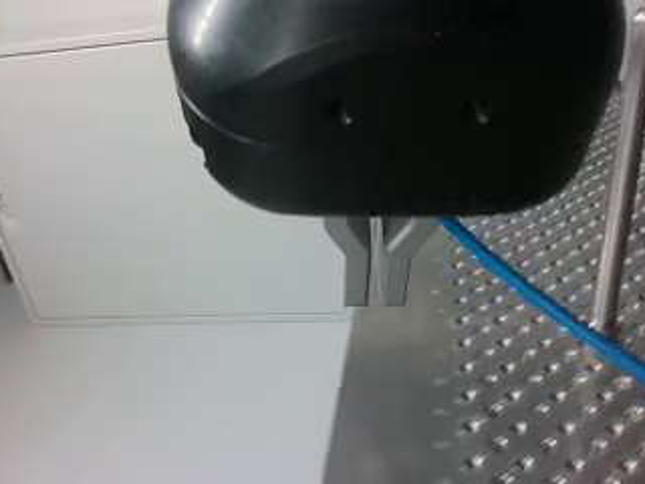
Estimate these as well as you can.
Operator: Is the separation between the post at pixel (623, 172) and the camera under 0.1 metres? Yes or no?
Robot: no
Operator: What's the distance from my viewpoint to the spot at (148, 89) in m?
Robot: 1.28
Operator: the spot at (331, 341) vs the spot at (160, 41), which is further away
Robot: spot at (331, 341)
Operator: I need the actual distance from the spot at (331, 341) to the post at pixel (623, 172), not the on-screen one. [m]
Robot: 1.19
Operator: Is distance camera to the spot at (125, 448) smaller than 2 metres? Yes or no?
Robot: yes
